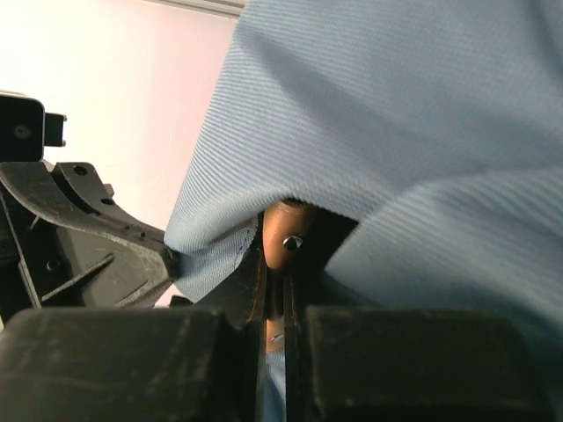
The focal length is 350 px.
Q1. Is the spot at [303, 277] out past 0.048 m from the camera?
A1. Yes.

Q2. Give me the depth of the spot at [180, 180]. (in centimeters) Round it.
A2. 74 cm.

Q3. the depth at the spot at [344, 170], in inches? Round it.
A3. 3 in.

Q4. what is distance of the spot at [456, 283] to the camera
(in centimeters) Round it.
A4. 7 cm.

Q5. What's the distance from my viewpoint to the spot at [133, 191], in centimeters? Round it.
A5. 73 cm.

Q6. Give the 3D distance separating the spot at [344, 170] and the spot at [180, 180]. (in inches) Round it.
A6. 28 in.

